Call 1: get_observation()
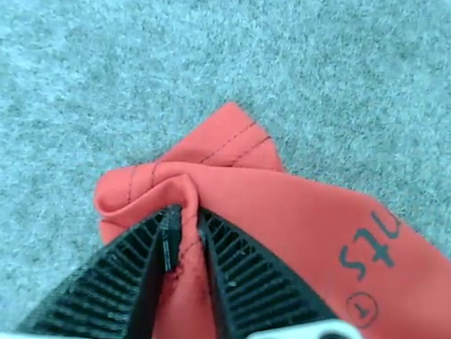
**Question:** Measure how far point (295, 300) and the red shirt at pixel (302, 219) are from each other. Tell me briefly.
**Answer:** Somewhere around 0.051 meters.

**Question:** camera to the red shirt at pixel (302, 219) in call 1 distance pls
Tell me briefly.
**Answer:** I'd estimate 0.136 meters.

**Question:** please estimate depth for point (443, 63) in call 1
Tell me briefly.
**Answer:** 0.161 meters or so.

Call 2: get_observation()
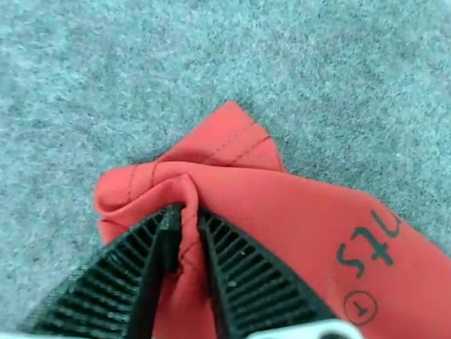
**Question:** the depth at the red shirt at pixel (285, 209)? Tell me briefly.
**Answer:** The camera is 0.137 meters from the red shirt at pixel (285, 209).

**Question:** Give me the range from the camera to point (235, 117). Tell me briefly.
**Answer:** Its depth is about 0.140 meters.

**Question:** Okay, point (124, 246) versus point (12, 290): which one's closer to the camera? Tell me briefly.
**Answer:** Point (124, 246), it seems.

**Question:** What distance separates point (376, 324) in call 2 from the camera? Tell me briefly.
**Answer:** I'd say 0.147 meters.

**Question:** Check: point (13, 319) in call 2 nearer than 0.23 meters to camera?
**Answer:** Yes

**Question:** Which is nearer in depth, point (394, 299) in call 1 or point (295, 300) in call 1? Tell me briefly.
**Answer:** point (295, 300) in call 1

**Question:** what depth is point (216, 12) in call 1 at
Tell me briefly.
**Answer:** Point (216, 12) in call 1 sits about 0.140 meters away.

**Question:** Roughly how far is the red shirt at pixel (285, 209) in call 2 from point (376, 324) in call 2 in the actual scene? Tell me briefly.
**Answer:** Approximately 0.053 meters.

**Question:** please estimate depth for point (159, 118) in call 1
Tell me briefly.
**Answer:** The depth is 0.137 meters.

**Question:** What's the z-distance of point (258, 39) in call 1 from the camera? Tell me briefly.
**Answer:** 0.144 meters or so.

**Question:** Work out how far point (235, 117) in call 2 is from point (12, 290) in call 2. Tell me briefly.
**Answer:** My estimate is 0.093 meters.

